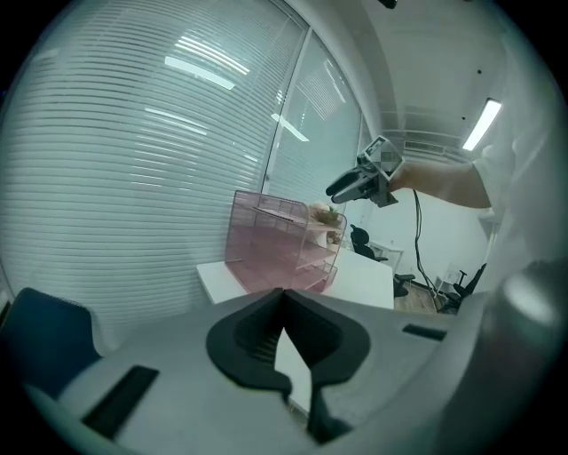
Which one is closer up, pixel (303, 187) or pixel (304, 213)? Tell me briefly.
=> It's pixel (304, 213).
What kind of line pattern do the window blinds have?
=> The blinds have a pattern of thin horizontal lines.
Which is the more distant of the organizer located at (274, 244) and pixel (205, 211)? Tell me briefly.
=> The more distant is pixel (205, 211).
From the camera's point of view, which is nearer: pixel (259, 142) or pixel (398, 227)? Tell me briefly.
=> Pixel (259, 142) is closer.
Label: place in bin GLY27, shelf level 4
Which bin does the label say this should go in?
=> Bin GLY27
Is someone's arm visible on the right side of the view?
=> Yes, a bare forearm reaches in from the right.
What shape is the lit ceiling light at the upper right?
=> It's a long, narrow rectangle.
